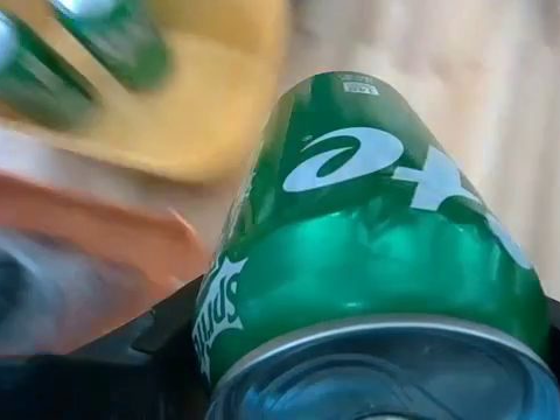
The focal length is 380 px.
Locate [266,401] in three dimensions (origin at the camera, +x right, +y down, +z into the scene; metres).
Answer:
(-0.002, 0.032, 0.063)

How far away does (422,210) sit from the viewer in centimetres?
6.2

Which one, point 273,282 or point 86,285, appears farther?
point 86,285

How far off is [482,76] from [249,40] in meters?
0.26

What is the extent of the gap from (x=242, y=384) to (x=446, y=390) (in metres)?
0.04

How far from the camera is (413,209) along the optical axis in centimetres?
6.2

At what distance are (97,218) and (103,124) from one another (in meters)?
0.10

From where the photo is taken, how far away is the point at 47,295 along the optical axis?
0.24 m

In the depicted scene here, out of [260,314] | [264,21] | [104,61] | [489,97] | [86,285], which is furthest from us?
[489,97]

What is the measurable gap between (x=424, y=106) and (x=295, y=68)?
5.76 inches

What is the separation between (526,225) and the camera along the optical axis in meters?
0.37

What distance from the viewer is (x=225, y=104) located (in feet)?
1.33

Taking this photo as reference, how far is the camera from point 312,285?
59 millimetres

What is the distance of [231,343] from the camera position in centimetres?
6.4

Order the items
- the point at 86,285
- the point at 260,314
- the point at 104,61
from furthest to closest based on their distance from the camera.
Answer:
the point at 104,61 → the point at 86,285 → the point at 260,314

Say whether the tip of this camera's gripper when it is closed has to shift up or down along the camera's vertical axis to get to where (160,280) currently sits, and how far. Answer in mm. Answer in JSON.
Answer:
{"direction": "down", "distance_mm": 49}

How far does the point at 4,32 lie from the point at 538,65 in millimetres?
507

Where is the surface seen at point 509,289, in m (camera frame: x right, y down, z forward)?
(0.038, 0.013, 0.059)

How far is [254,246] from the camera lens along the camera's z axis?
0.07 meters

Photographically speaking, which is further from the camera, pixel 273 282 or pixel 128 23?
pixel 128 23

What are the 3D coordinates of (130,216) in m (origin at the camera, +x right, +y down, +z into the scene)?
(-0.143, 0.006, 0.380)

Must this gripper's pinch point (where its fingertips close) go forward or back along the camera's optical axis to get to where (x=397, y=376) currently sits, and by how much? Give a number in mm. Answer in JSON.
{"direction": "back", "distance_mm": 47}

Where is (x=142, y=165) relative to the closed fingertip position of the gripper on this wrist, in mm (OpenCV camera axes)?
(-121, -53, 181)

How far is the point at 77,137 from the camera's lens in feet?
1.32

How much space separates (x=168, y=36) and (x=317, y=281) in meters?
0.43

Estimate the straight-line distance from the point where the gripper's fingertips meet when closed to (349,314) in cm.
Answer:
5.2
